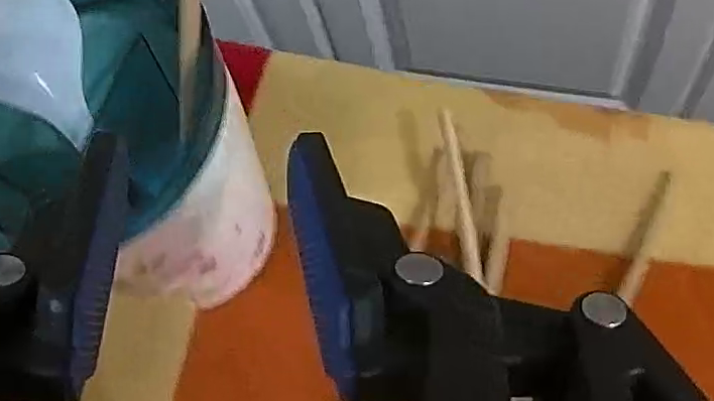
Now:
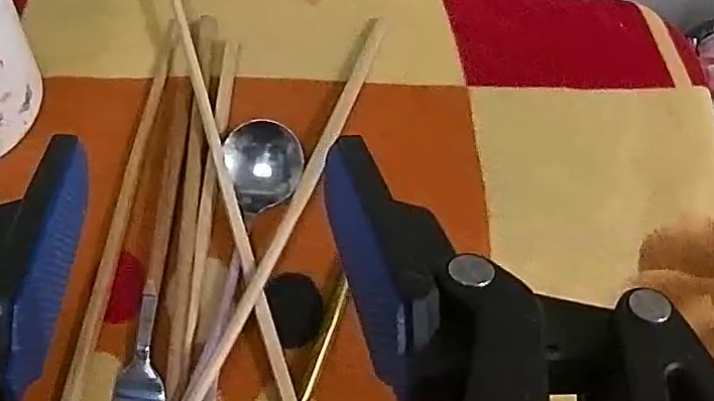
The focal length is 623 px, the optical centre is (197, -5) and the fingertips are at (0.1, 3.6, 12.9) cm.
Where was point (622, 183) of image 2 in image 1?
out of view
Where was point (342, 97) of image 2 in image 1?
[627, 278]
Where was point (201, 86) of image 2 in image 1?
[472, 248]
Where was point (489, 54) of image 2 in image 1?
out of view
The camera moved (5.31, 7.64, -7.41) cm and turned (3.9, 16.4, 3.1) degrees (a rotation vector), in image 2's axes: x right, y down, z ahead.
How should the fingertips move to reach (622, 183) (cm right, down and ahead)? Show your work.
Same point in image 1: out of view, so can't triangulate
Estimated depth ≈ 24.0 cm
Right of the camera ≈ 20.6 cm
Down from the camera ≈ 9.1 cm
Offset = (right, down, depth) - fingertips = (20.6, 9.1, 24.0) - (0.1, 3.6, 12.9) = (20.5, 5.5, 11.1) cm
Is that point where the fingertips would close? no
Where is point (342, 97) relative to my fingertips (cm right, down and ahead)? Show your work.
Same point in image 1: (627, 278)
Lens distortion: too large to triangulate
Estimated depth ≈ 30.4 cm
Right of the camera ≈ 7.3 cm
Down from the camera ≈ 5.1 cm
Offset = (right, down, depth) - fingertips = (7.3, 5.1, 30.4) - (0.1, 3.6, 12.9) = (7.2, 1.5, 17.5) cm
Is that point where the fingertips would close? no
